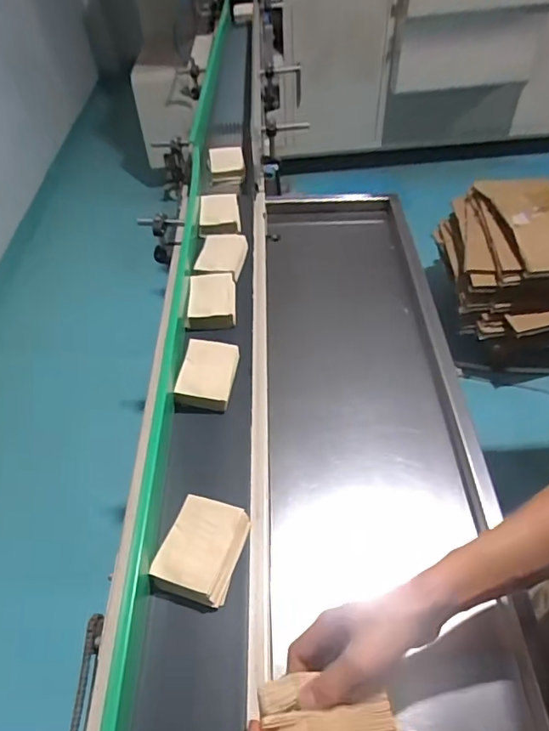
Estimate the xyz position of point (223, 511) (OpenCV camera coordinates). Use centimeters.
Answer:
(-5.5, 15.9, 51.3)

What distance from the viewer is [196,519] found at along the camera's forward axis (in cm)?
51.0

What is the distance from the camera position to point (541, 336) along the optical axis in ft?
5.566

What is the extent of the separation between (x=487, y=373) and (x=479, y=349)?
0.568ft

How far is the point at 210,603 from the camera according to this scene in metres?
0.456

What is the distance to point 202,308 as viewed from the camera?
0.760 m

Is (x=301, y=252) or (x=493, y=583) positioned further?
(x=301, y=252)

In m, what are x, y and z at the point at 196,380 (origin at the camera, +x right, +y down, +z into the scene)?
(-0.105, 0.024, 0.658)

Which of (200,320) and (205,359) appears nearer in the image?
(205,359)

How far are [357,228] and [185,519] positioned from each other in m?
0.719

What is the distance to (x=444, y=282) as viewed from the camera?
6.269 feet

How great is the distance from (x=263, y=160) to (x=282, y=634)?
996mm

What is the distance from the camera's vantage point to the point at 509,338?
1.679m

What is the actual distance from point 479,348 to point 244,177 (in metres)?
1.028

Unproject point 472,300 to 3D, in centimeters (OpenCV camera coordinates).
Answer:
(62.3, -18.8, 167.1)

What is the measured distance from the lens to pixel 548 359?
1.837 metres

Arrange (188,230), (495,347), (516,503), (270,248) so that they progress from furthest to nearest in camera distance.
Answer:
1. (495,347)
2. (516,503)
3. (270,248)
4. (188,230)

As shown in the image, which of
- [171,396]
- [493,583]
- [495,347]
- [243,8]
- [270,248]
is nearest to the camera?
[493,583]

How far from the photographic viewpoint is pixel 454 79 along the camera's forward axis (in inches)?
99.12

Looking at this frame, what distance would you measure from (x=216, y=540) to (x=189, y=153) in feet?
2.886

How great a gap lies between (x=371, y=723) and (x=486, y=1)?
8.788 ft

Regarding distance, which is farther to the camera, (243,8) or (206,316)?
(243,8)

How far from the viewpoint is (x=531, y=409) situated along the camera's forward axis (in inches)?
66.25
